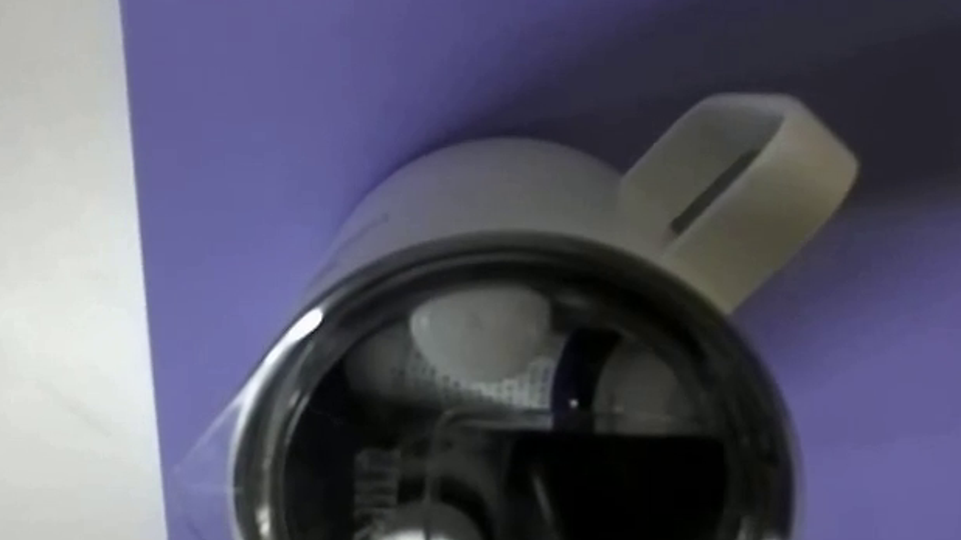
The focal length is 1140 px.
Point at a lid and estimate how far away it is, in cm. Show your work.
Location: (496, 337)
Opposite edges: (192, 452), (773, 388)
Span in pixels = √((773 - 192)² + (452 - 388)²) = 585 px
True span ≈ 8.4 cm
Depth = focal length · true span / span in pixels = 1140 · 8.4 / 585 = 16.4 cm
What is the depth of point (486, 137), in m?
0.246
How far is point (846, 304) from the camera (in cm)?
25.2
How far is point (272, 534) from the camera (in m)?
0.174
